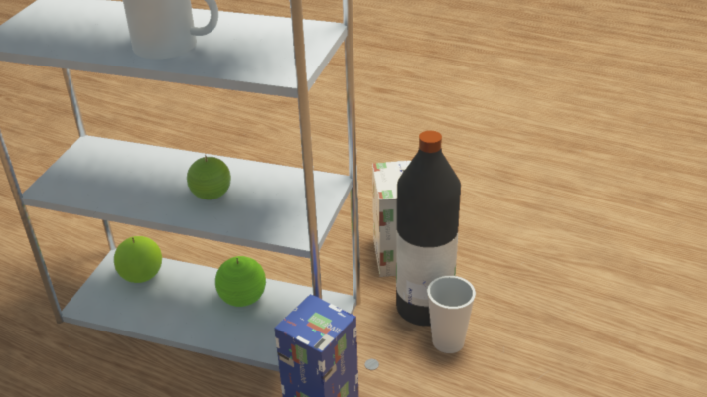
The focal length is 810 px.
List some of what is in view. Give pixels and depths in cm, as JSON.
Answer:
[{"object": "bottle", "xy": [425, 226], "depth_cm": 111.7}, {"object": "box", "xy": [319, 366], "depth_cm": 95.9}, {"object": "cup", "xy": [450, 318], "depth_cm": 113.3}, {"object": "mug", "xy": [163, 11], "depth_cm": 89.9}]

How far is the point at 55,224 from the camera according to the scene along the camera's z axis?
145.2 centimetres

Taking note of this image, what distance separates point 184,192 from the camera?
111.1 centimetres

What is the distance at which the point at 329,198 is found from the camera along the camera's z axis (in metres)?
1.089

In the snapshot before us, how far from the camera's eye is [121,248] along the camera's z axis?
1.272 m

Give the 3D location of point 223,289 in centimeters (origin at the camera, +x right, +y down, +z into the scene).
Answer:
(-19.5, 13.7, 121.6)

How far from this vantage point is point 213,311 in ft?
4.099

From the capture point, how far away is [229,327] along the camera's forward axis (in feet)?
4.008

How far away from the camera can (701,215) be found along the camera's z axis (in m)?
1.425

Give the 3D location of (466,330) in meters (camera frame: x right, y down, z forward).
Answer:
(0.161, 0.190, 1.173)

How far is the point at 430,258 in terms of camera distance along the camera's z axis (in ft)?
3.775

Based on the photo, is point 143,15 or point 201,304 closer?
point 143,15

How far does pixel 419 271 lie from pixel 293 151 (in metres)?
0.540

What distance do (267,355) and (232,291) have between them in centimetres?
11.1

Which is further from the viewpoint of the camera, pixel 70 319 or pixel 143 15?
pixel 70 319

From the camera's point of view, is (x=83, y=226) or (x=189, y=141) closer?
(x=83, y=226)

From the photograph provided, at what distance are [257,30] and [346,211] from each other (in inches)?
21.18

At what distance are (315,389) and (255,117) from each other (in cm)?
85.9
